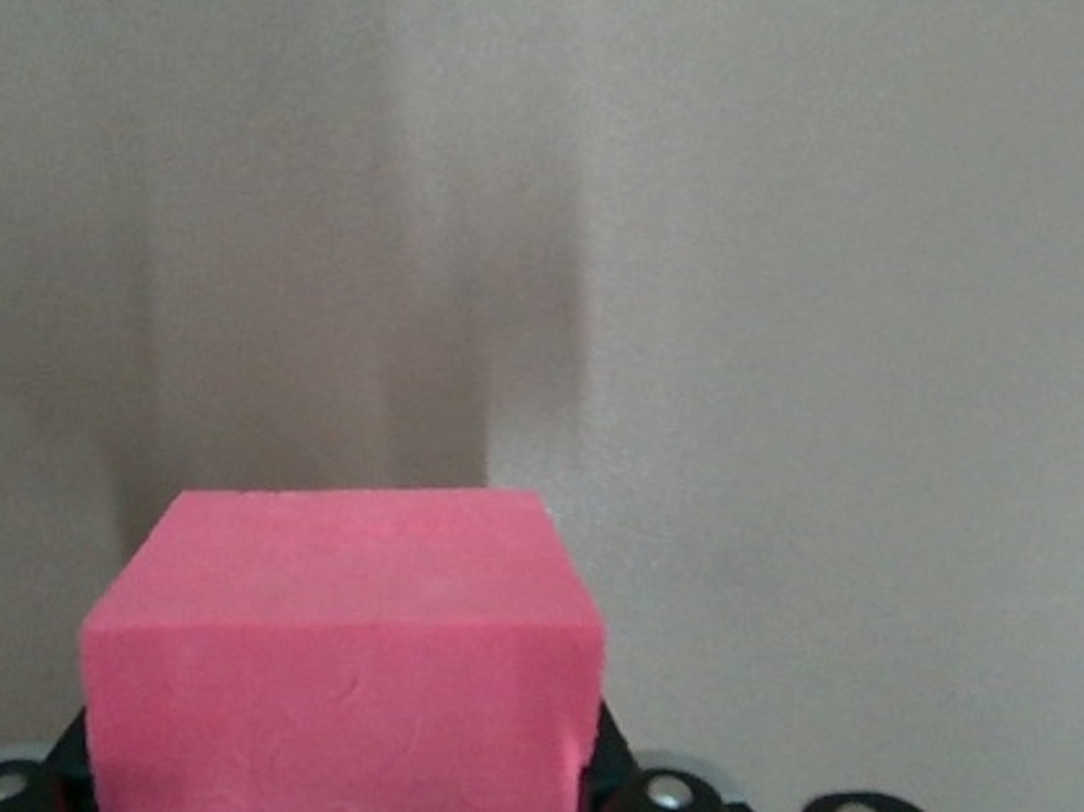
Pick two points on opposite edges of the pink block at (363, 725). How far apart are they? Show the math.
Physical span ≈ 5.5 cm
Endpoints: (89, 725), (595, 725)
Apparent span = 595 - 89 = 506 px
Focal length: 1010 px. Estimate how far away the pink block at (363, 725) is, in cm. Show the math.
Depth = focal length · physical span / apparent span = 1010 · 5.5 / 506 = 11.0 cm
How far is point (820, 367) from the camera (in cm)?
20.1
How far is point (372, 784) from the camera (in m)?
0.111
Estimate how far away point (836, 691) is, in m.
0.215
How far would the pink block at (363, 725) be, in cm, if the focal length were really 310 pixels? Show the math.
Depth = focal length · physical span / apparent span = 310 · 5.5 / 506 = 3.4 cm
